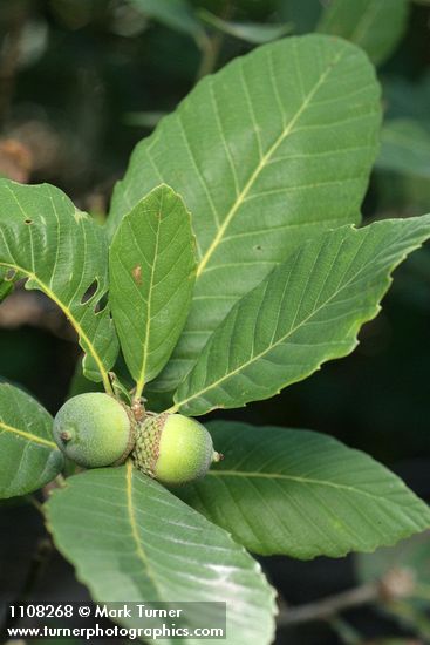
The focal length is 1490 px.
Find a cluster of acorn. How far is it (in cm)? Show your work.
Position in the image: (132, 439)
Edge pixels: (54, 420), (219, 459)
Span in the image = √((219 - 54)² + (459 - 420)²) = 170 px
Physical span ≈ 4.9 cm
Depth = focal length · physical span / span in the image = 1490 · 4.9 / 170 = 42.9 cm
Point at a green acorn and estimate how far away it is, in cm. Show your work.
Position in the image: (173, 449)
Edge pixels: (136, 440), (222, 457)
Span in the image = √((222 - 136)² + (457 - 440)²) = 88 px
Physical span ≈ 2.5 cm
Depth = focal length · physical span / span in the image = 1490 · 2.5 / 88 = 42.3 cm
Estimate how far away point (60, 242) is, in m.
0.45
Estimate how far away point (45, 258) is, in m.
0.45
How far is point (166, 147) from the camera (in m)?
0.50
